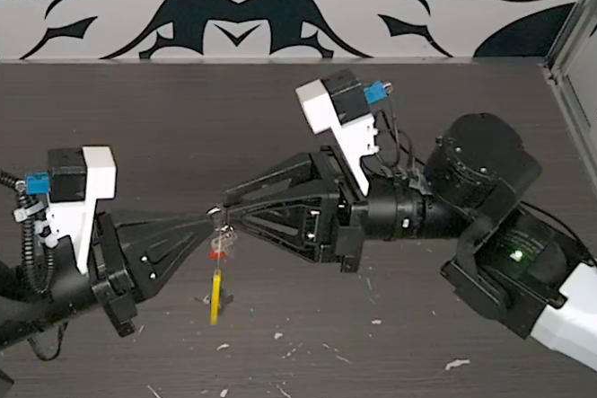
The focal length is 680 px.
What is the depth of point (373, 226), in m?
0.537
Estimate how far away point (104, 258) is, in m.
0.510
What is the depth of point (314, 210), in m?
0.524
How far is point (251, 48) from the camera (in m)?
1.254
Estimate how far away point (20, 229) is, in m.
0.486
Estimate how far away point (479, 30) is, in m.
1.222
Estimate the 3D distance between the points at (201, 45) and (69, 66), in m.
0.244
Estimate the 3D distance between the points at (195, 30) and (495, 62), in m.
0.555
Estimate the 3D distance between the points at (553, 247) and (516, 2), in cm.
77.5
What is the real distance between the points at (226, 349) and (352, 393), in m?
0.169
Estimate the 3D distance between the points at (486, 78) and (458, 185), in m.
0.824
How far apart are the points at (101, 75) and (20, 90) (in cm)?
16.4
